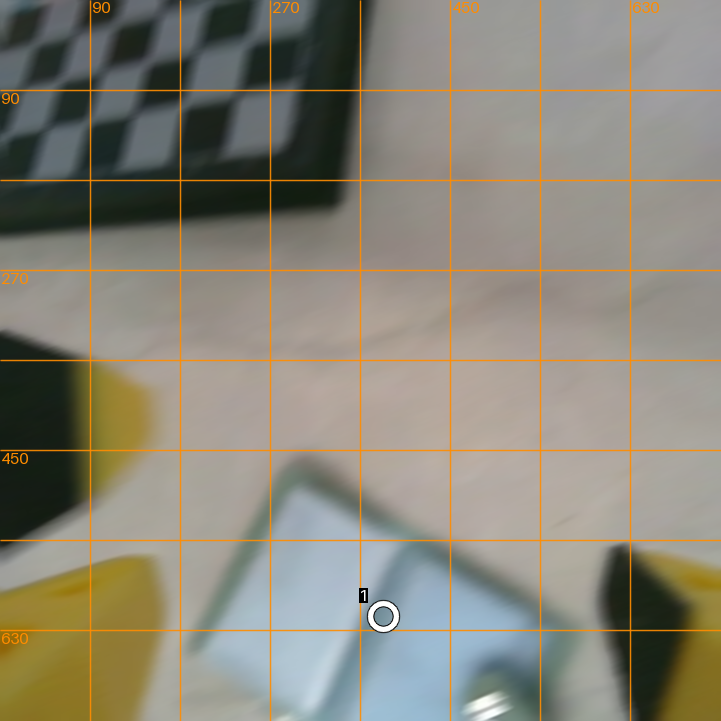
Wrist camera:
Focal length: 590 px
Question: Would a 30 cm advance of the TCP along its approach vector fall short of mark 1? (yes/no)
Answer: No

